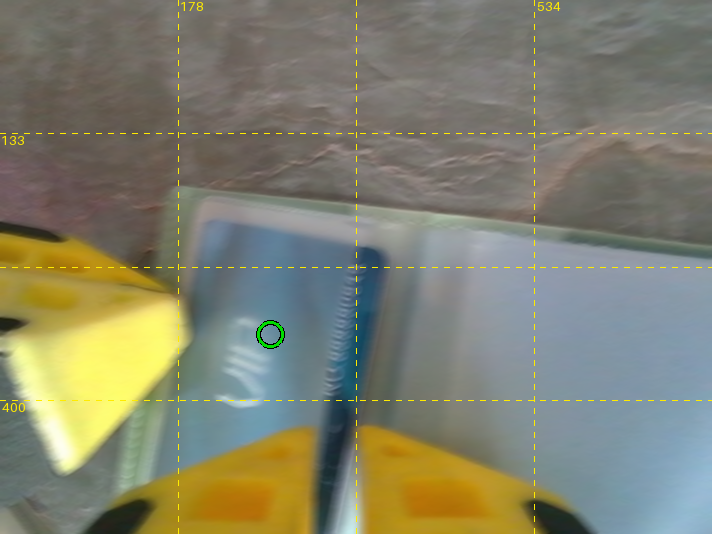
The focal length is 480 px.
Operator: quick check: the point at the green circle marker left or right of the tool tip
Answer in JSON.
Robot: {"value": "left"}
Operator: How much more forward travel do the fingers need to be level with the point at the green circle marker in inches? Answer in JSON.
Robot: {"value_in": 1.1}
